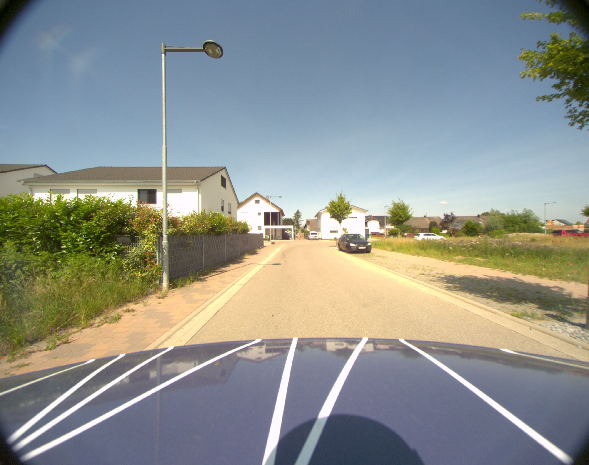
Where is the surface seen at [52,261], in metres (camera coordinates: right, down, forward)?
(-6.00, 0.66, 5.11)

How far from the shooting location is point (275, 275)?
830cm

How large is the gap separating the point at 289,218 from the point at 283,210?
34548 millimetres

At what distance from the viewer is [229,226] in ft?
35.8

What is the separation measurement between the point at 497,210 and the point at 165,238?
102339 millimetres

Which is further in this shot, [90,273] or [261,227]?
[261,227]

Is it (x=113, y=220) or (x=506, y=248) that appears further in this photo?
(x=506, y=248)

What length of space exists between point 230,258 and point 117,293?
695 centimetres

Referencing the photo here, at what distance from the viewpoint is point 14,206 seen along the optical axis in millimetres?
5337

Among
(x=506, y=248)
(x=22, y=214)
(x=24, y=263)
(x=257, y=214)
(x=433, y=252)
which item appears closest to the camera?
(x=24, y=263)

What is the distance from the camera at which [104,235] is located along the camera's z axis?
5283 mm

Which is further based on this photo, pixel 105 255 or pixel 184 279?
pixel 184 279

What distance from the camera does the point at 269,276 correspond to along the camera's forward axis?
7.93 meters

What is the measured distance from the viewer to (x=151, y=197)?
20637mm

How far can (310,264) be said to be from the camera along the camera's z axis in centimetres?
1095

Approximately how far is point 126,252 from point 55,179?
67.5 feet

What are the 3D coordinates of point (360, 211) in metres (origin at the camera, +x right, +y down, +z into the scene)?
(13.13, -4.62, 41.95)

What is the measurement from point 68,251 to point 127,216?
1.55 m

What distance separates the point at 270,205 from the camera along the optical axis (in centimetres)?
4241

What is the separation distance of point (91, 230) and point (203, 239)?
332 cm

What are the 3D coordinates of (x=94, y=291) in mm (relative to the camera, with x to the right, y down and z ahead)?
(-4149, 1167, 4268)

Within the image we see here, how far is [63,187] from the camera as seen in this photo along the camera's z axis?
17190 mm

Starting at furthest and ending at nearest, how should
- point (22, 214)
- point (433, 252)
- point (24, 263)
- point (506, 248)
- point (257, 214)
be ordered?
point (257, 214) > point (433, 252) > point (506, 248) > point (22, 214) > point (24, 263)
